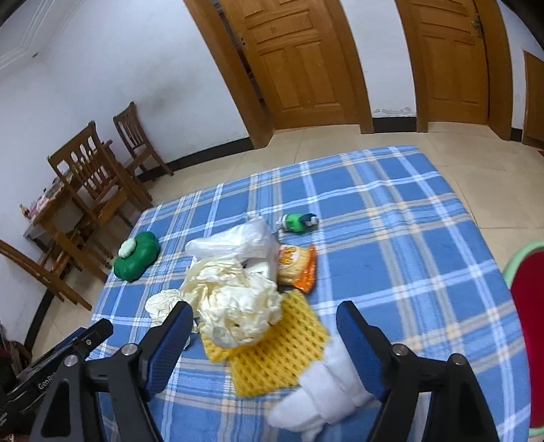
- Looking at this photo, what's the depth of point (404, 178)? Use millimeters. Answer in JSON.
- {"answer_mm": 265}
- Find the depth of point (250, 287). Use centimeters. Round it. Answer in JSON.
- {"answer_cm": 14}
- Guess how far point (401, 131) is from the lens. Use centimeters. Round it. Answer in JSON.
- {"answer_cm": 141}
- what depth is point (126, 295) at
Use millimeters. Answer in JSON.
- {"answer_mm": 281}
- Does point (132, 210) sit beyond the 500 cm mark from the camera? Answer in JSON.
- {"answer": false}
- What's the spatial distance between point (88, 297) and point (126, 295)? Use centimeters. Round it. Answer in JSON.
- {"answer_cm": 165}
